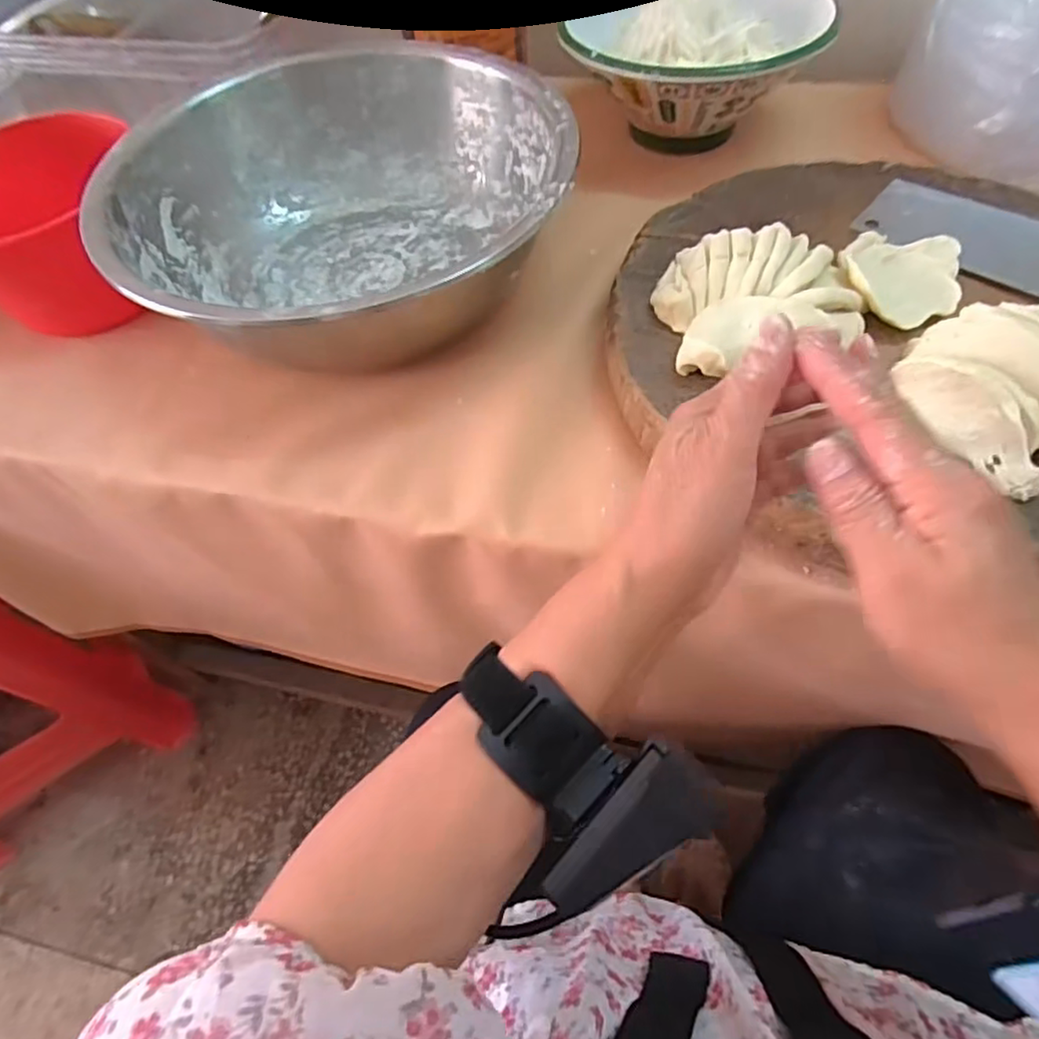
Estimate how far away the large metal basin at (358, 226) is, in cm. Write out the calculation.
Endpoints: (85, 188), (572, 185)
Real span ≈ 37.6 cm
Span in the image = √((572 − 85)² + (188 − 185)²) = 487 px
Focal length ≈ 620 px
Distance = focal length × real span / span in the image = 620 × 37.6 / 487 = 47.9 cm
